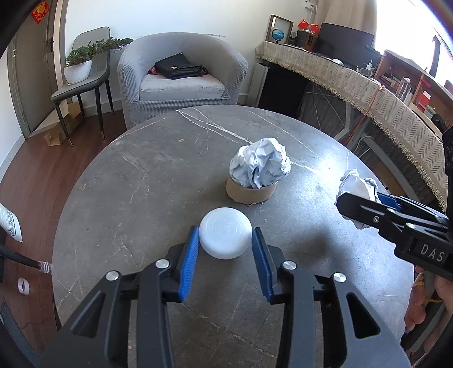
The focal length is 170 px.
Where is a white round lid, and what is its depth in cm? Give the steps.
Location: (225, 229)
Endpoints: (225, 207), (225, 259)
Size in pixels = 259 - 207 = 52 px
Actual size ≈ 3.9 cm
Distance = focal length · actual size / size in pixels = 170 · 3.9 / 52 = 12.8 cm
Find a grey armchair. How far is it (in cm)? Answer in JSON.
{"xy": [148, 96], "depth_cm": 74.9}
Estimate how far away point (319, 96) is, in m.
1.22
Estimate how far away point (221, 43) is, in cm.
86.4
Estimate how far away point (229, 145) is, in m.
0.22
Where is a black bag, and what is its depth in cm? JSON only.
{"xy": [175, 66], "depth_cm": 87.2}
